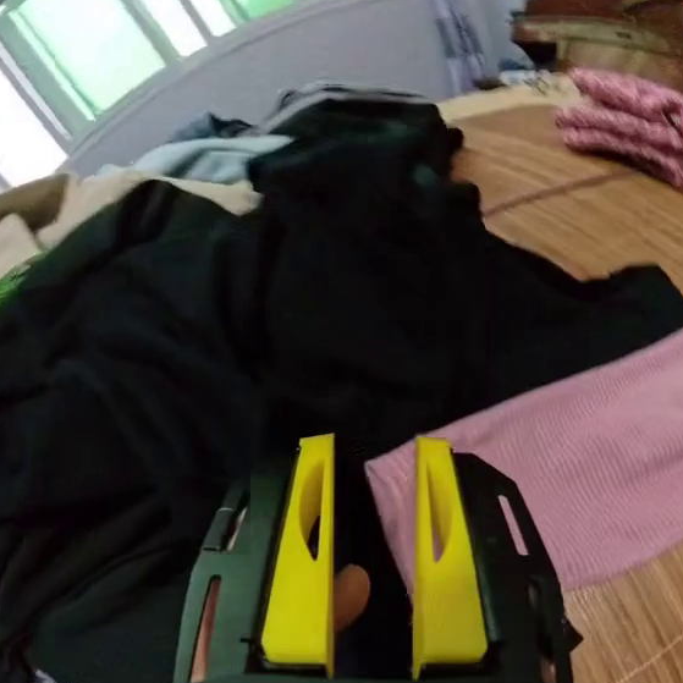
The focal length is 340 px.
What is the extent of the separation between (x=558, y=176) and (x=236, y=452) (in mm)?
939

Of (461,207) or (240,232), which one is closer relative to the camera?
(240,232)

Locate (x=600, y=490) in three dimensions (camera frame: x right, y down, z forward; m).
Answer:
(0.257, 0.129, 0.254)

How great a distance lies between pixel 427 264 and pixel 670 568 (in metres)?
0.378

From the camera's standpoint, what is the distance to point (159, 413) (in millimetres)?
231

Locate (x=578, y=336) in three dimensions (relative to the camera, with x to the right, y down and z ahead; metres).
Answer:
(0.300, -0.025, 0.383)

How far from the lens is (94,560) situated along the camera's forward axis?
0.723ft

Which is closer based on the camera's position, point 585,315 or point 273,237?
point 273,237

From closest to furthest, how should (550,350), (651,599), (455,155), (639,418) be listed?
(651,599)
(639,418)
(550,350)
(455,155)

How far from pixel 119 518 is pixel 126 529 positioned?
0.038 feet

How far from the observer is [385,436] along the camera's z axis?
10.38 inches

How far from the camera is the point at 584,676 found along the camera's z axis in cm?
15.2

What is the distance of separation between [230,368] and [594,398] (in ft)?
1.135

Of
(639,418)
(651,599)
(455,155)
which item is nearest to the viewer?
(651,599)

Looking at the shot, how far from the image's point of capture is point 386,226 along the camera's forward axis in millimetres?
262

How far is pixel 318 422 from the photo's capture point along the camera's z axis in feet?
0.835

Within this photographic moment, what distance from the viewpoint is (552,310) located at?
0.408m

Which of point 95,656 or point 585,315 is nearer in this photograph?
point 95,656

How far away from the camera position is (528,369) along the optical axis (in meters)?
0.354

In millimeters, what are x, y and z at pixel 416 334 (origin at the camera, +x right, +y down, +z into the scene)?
(57, -7, 266)

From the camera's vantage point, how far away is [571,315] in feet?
1.330

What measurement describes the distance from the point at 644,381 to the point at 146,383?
0.511 m

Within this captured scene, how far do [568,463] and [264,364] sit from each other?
29.9 centimetres
